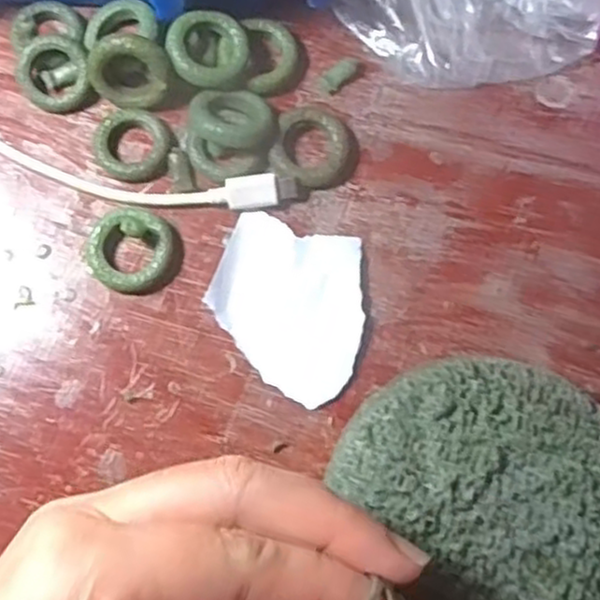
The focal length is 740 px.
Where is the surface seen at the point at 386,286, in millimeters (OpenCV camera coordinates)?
(31, -5, 271)

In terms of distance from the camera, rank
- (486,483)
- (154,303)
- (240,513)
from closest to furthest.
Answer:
(240,513) → (486,483) → (154,303)

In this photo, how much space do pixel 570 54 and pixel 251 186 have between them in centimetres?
13.8

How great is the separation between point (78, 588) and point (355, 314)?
13.4 cm

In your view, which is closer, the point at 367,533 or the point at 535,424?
the point at 367,533

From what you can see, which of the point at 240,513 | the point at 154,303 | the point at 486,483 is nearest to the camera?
the point at 240,513

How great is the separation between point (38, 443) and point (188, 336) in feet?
0.203

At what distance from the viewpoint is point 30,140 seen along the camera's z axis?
0.271m

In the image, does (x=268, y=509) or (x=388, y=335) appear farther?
(x=388, y=335)

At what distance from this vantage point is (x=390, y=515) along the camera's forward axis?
0.770 ft

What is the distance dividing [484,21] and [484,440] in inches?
6.32

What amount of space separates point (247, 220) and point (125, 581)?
13.7 cm

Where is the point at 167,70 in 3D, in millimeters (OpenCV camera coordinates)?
(-48, -83, 261)

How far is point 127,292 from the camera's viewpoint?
259mm

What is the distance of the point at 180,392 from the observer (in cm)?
26.0

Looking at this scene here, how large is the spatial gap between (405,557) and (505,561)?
52mm

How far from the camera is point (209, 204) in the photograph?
0.268m

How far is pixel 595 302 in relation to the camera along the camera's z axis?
27.5cm

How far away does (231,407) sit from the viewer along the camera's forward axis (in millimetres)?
261

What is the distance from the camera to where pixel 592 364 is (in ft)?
0.890

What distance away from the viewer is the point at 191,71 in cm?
26.3

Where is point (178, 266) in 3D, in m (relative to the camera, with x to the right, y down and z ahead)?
(-0.044, -0.012, 0.267)

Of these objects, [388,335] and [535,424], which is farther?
[388,335]
